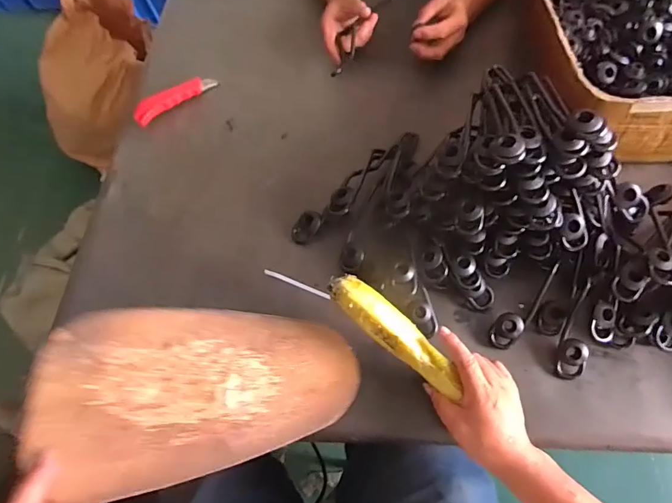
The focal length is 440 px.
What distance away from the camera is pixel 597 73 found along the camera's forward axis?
646 millimetres

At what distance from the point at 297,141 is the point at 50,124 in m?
1.163

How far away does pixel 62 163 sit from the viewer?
1.581 m

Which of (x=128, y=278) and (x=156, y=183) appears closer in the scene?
(x=128, y=278)

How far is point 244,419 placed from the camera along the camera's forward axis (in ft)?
1.617

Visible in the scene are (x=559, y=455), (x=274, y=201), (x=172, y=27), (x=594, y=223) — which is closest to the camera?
(x=594, y=223)

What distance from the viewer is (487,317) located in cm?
56.1

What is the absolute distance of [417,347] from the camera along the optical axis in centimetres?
48.5

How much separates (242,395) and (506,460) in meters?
0.297

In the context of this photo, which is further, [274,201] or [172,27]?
[172,27]

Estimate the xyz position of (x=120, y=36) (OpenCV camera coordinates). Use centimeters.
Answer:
(-62.8, -62.6, 139.6)

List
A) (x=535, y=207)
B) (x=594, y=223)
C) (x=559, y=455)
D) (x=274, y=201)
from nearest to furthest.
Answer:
(x=535, y=207) < (x=594, y=223) < (x=274, y=201) < (x=559, y=455)

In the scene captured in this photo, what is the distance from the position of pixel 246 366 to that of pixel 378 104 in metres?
0.494

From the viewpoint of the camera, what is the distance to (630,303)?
0.507m

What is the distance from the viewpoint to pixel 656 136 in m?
0.585

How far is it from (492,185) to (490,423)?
10.32 inches

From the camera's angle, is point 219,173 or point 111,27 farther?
point 111,27

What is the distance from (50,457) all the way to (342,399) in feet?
0.972

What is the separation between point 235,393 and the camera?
49.9cm

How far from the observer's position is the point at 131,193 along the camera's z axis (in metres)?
0.674

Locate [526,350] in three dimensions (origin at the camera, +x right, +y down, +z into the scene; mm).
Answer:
(246, 127, 536)

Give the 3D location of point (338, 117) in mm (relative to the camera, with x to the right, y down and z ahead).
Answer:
(8, -225, 758)

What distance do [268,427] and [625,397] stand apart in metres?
0.433
